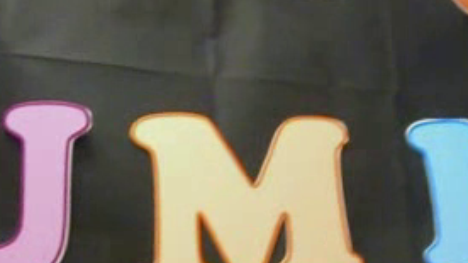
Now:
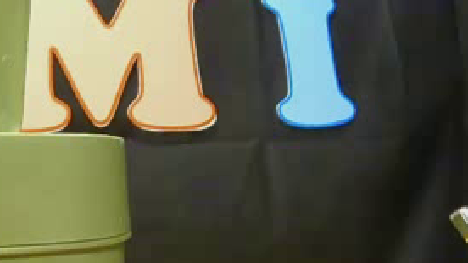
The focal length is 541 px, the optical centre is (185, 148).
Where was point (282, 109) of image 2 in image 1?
[429, 255]
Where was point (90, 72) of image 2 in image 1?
[238, 235]
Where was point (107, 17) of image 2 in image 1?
[253, 175]
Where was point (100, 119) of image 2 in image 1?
out of view
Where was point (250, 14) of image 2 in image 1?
[396, 155]
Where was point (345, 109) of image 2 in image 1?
out of view
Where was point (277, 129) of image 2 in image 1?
out of view
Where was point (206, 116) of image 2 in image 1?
out of view
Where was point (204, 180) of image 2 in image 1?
out of view
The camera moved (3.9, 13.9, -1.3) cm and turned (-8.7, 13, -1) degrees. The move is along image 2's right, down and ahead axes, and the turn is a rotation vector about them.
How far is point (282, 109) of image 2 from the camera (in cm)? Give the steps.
Same point in image 1: (429, 255)
Lens distortion: too large to triangulate
Estimated depth ≈ 87.9 cm
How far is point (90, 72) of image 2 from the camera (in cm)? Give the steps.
Same point in image 1: (238, 235)
Lens distortion: too large to triangulate
Estimated depth ≈ 75.6 cm
